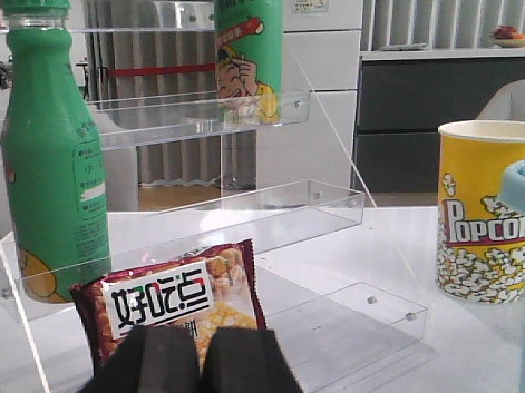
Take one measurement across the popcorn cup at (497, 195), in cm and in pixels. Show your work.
Actual size ≈ 19.5 cm
Opposite edges: (496, 303), (499, 121)
Size in pixels = √((499 − 496)² + (303 − 121)²) = 182 px
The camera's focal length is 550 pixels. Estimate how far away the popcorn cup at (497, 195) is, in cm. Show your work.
Depth = focal length × actual size ÷ size in pixels = 550 × 19.5 ÷ 182 = 58.9 cm
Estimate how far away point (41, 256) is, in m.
0.372
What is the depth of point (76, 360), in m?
0.505
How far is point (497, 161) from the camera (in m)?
0.520
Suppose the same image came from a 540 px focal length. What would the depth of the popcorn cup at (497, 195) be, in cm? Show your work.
Depth = focal length × actual size ÷ size in pixels = 540 × 19.5 ÷ 182 = 57.9 cm
